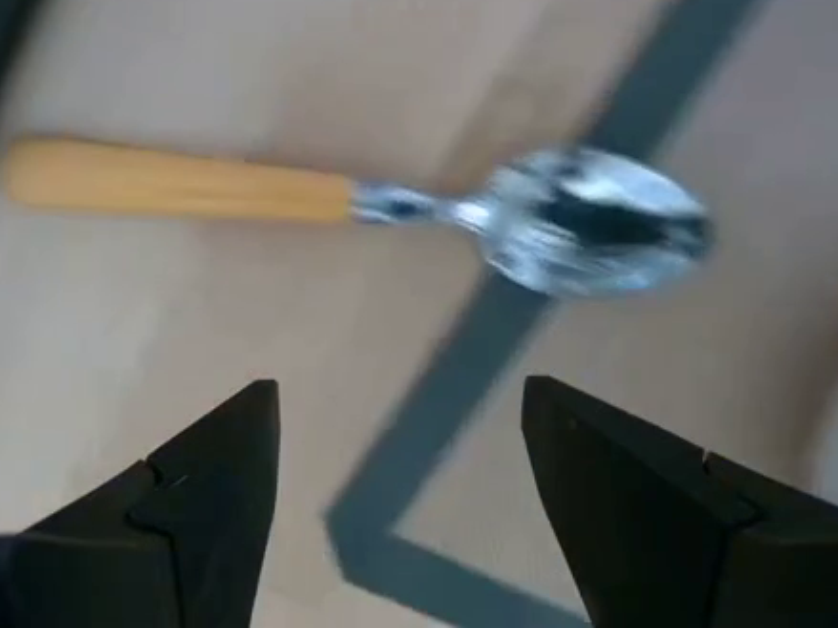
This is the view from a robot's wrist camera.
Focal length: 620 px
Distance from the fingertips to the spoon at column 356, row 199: 7.8 centimeters.
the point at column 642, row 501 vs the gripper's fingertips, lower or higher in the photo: Lower.
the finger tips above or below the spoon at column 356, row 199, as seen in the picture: Below.
